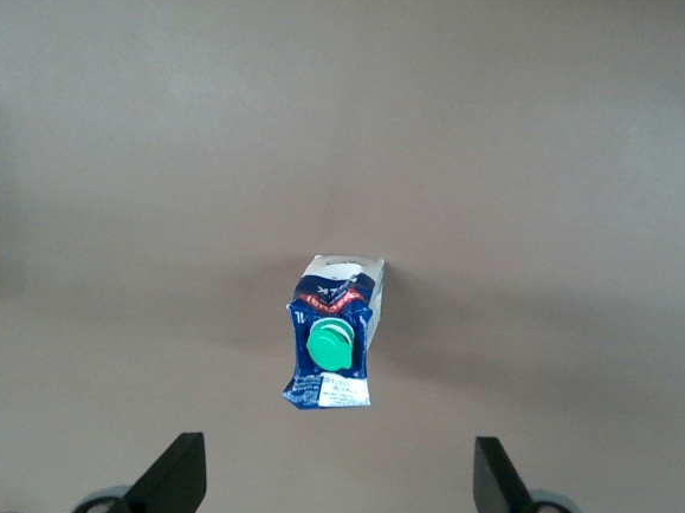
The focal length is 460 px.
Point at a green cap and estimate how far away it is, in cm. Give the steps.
Pixel: (330, 338)
Edges: (330, 318), (330, 370)
Apparent span = 370 - 318 = 52 px
Physical span ≈ 3.5 cm
Distance from the camera = focal length * physical span / apparent span = 460 * 3.5 / 52 = 31.0 cm
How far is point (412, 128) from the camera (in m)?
0.459
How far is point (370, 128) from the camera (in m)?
0.461
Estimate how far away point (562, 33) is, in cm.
43.4
